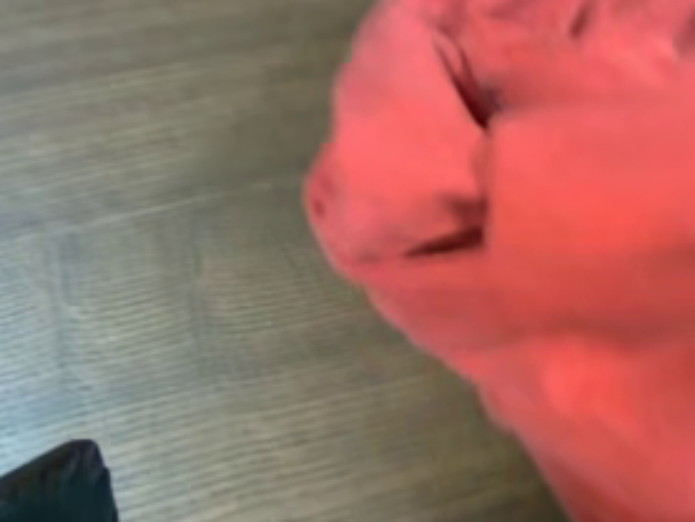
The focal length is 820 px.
Q1. Order the spot at pixel [212, 242] and the spot at pixel [538, 237] by distance to the camera: which is closest?
A1. spot at pixel [538, 237]

Q2. For the log: distance between the spot at pixel [344, 106] and the spot at pixel [212, 242]? (in mm)
A2. 69

Q3. How much farther from the camera is the spot at pixel [302, 239] than the spot at pixel [350, 86]? (in mm)
A3. 42

Q4. Which lies at a shorter distance from the camera: the spot at pixel [693, 420] or the spot at pixel [176, 490]?
A4. spot at pixel [693, 420]

Q5. the depth at the spot at pixel [344, 106]? (in mm)
A5. 207

